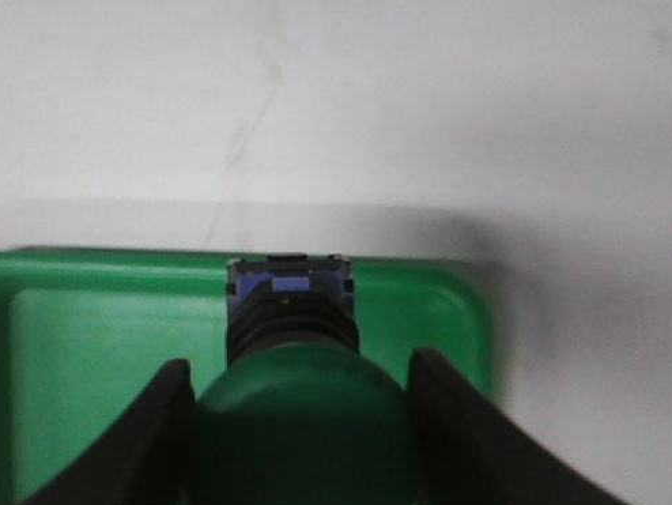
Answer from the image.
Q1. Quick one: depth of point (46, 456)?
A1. 33.3 centimetres

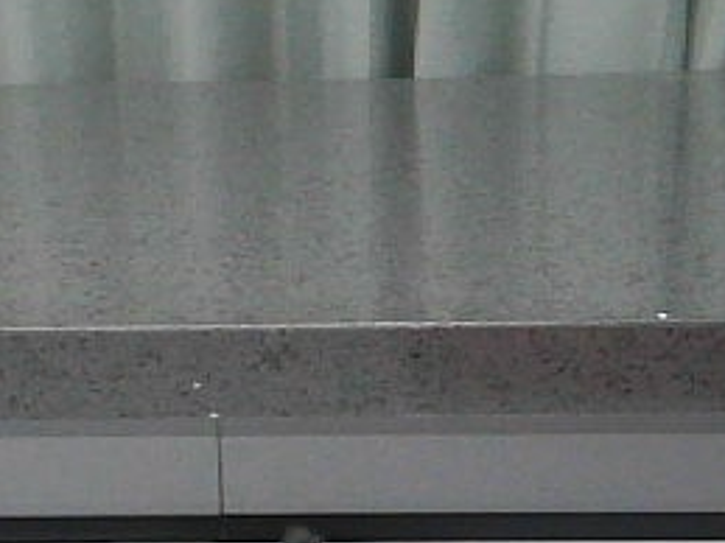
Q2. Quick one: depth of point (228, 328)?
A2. 54.2 centimetres

